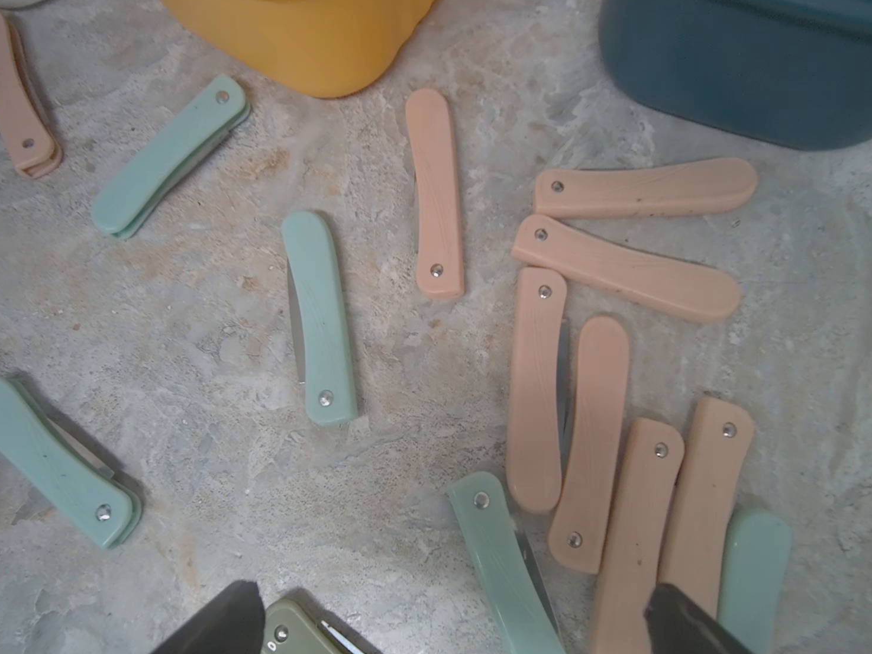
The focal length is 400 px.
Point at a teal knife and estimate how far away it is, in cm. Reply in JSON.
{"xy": [192, 135], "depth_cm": 20.8}
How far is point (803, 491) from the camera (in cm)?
16.8
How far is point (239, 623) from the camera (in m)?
0.09
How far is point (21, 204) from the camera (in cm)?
21.7
